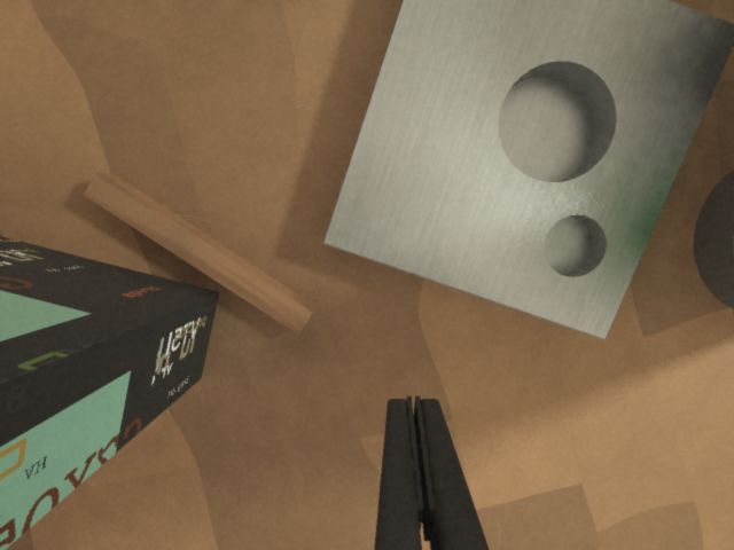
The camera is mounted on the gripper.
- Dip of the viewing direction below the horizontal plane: 83 deg
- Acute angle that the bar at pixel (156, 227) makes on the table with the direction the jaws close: 34 deg
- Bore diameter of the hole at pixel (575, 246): 1.9 centimetres
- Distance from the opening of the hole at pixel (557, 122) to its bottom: 1.1 centimetres
